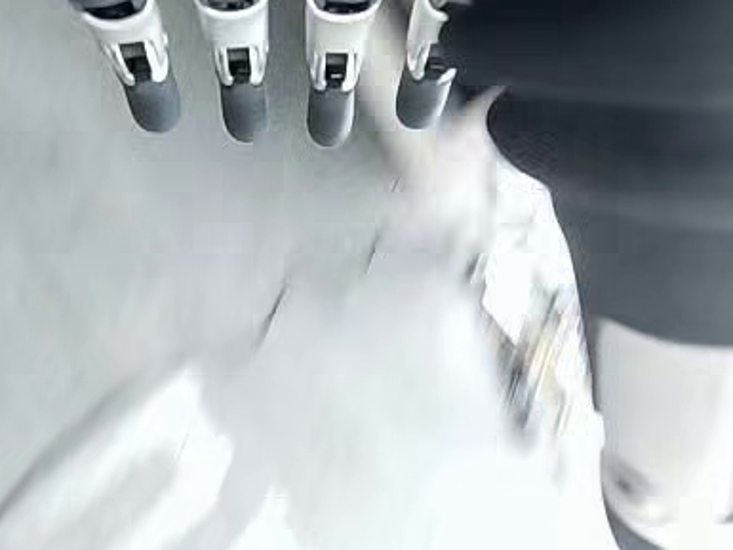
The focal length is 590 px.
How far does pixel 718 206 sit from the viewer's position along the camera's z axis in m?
0.056

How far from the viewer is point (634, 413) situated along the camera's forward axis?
121 millimetres

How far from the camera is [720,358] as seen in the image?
0.244 ft

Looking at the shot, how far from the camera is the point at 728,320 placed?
70 millimetres

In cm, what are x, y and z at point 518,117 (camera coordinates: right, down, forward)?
(1.6, -1.6, 6.2)

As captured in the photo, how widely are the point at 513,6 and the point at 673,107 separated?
1.6 cm

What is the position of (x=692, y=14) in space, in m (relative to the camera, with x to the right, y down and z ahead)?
(0.024, -0.020, 0.046)

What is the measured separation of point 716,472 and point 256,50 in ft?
0.518

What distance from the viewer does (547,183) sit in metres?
0.066

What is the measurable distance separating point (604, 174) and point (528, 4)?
0.018m

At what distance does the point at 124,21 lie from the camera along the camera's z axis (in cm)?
14.3

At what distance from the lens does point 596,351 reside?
0.084m

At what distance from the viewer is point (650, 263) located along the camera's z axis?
2.61 inches

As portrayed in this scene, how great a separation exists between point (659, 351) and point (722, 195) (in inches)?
1.11

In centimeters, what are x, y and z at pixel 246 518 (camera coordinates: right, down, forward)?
(-17.5, 35.9, 88.2)

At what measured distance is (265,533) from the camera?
0.900 m
